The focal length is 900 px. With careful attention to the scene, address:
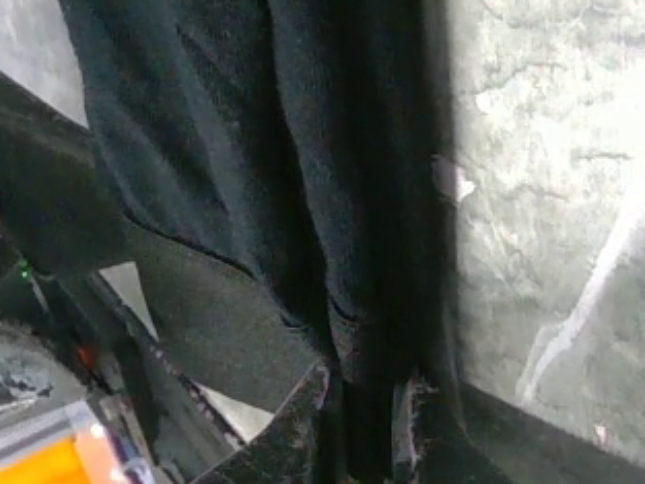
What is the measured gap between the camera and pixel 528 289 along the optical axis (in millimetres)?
112

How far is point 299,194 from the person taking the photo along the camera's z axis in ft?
0.45

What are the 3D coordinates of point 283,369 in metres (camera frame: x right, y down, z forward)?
(-0.007, 0.024, 0.168)

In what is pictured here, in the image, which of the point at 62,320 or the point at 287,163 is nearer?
the point at 287,163

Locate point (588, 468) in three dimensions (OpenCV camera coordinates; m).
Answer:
(0.036, 0.030, 0.116)

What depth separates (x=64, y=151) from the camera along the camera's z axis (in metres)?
0.22

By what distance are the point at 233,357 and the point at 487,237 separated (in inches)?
3.20

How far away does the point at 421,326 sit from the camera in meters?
0.14

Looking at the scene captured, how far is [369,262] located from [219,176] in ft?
0.10

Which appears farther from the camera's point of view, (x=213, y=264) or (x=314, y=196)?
(x=213, y=264)

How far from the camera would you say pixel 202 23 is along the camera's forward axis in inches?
4.88

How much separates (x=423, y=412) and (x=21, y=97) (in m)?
0.15

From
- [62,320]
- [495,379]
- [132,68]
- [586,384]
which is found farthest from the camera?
[62,320]

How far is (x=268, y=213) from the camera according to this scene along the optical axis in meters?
0.14

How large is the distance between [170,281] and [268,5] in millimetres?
85

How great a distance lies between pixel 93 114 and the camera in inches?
7.06

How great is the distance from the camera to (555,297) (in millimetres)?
108
